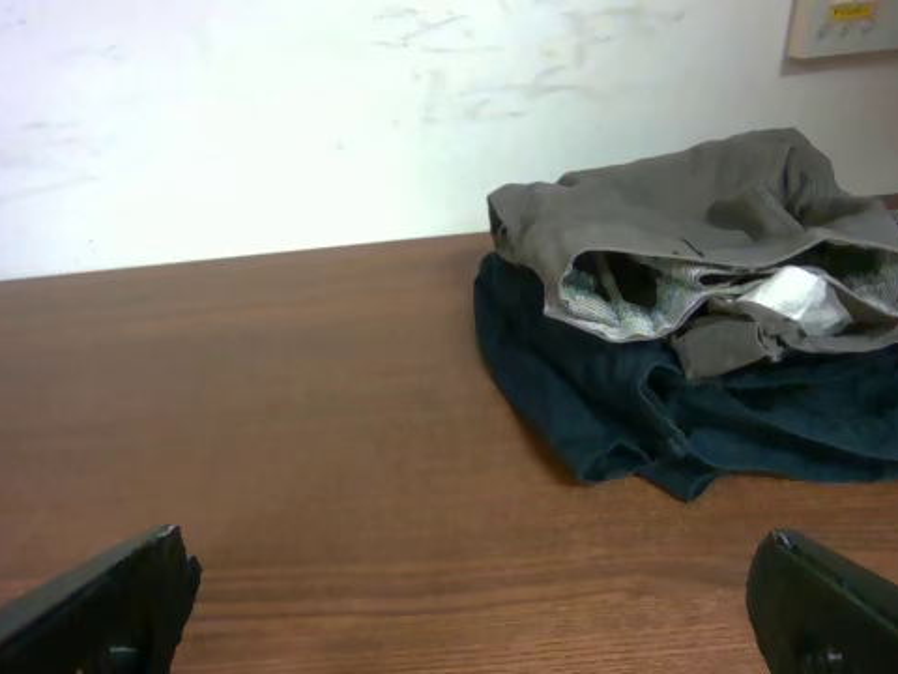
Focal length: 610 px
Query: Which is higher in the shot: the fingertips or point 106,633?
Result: the fingertips
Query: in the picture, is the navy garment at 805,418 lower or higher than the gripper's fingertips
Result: higher
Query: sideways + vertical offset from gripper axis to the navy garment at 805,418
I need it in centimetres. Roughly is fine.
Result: right by 18; down by 11
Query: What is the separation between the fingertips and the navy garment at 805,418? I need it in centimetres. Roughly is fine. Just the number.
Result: 30
